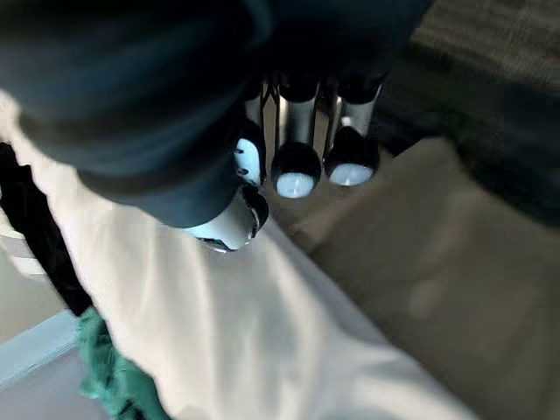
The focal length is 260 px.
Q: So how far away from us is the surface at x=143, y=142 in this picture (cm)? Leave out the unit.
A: 5.5
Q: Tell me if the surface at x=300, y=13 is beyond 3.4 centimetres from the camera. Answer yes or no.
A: yes
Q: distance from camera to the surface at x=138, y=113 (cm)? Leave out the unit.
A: 5.0
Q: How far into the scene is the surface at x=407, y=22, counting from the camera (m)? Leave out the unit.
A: 0.063
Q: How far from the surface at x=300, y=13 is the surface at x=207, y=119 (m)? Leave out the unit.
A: 0.030
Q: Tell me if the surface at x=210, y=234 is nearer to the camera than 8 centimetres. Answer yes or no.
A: no
